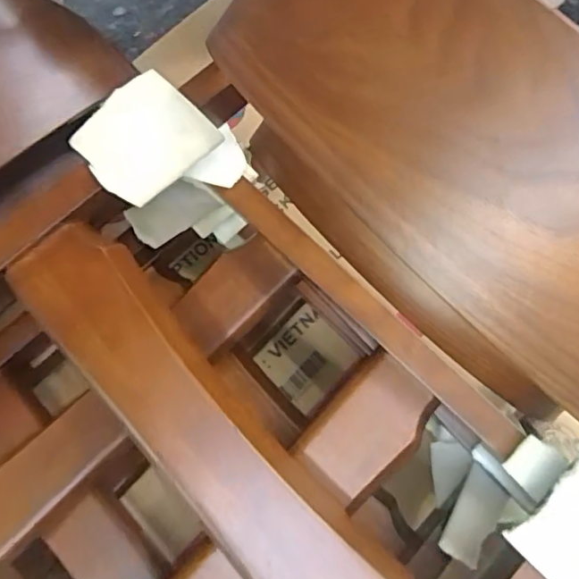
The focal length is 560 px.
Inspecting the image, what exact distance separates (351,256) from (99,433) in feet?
0.990

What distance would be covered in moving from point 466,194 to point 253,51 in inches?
7.09

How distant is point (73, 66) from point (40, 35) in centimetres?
3.9

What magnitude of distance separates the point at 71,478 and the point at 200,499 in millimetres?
186

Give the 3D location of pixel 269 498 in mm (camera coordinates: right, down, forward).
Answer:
(-11, 154, 471)

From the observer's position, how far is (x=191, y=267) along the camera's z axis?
2.973ft

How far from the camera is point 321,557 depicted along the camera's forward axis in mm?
462

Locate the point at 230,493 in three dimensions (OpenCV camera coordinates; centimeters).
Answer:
(-4.1, 15.2, 47.8)

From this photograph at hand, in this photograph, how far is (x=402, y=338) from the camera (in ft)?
1.722

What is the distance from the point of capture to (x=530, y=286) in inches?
12.10

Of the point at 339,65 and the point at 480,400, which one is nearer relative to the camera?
the point at 339,65

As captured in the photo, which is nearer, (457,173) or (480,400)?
(457,173)

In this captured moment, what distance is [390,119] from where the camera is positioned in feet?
1.036

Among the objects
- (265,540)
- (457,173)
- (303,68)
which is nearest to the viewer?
(457,173)

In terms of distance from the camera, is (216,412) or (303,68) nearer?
(303,68)

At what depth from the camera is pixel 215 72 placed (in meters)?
0.509

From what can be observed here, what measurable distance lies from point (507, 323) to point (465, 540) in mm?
323

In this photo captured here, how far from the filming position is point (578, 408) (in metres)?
0.327

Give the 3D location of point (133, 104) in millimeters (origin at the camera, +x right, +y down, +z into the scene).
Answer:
(-138, -169, 503)

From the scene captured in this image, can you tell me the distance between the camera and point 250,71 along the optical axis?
378 mm

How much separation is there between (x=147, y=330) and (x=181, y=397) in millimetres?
62

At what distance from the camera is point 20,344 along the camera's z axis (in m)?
0.716

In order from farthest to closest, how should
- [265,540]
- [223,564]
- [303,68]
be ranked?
[223,564]
[265,540]
[303,68]
